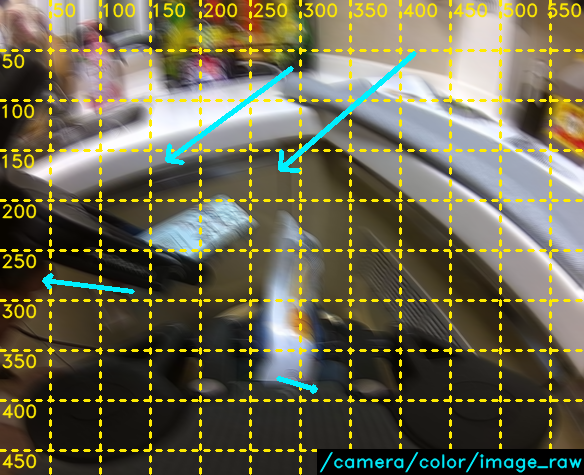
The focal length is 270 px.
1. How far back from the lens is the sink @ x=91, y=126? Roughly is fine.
46 cm.
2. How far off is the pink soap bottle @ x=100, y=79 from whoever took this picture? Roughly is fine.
51 cm.
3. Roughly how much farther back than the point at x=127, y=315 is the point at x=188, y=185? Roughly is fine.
18 cm.
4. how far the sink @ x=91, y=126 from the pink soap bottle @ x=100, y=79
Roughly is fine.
20 cm.
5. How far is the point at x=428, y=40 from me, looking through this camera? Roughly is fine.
42 cm.
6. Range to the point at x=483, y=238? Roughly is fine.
17 cm.
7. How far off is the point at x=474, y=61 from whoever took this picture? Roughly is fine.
43 cm.
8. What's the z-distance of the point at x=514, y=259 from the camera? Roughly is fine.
14 cm.
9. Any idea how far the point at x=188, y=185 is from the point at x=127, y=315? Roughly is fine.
22 cm.
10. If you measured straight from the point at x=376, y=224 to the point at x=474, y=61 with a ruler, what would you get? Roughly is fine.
53 cm.
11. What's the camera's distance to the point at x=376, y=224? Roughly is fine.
33 cm.
